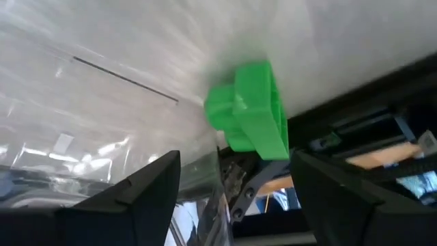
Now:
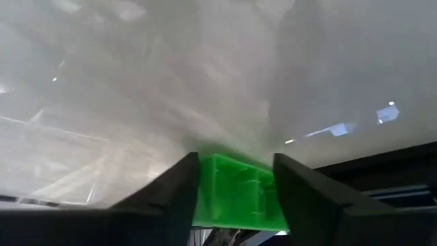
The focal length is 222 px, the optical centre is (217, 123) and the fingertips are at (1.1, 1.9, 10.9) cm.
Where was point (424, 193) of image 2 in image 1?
[388, 116]
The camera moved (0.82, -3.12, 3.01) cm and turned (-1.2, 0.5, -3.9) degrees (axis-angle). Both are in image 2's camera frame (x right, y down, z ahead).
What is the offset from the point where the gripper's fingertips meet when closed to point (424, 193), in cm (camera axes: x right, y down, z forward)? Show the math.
Match in image 1: (388, 116)
Lens distortion: small
With the camera's turn undone = (388, 116) rotated by (1.2, -0.5, 3.9) degrees = (385, 123)
Shift in y = 123 - 193 = -70 px
Pixels from centre = 123 - 123 = 0 px
Depth = (focal length · move down - pixels from centre · move ahead) / shift = (222 · (-3.12) - 0 · 3.01) / (-70) = (-692.64 - 0) / (-70) = -692.64 / (-70) = 9.9 cm
Right of the camera ≈ 9.4 cm
Down from the camera ≈ 3.2 cm
Offset = (right, down, depth) - fingertips = (9.4, 3.2, 9.9) - (1.1, 1.9, 10.9) = (8.3, 1.3, -1.0) cm
Between the fingers? no
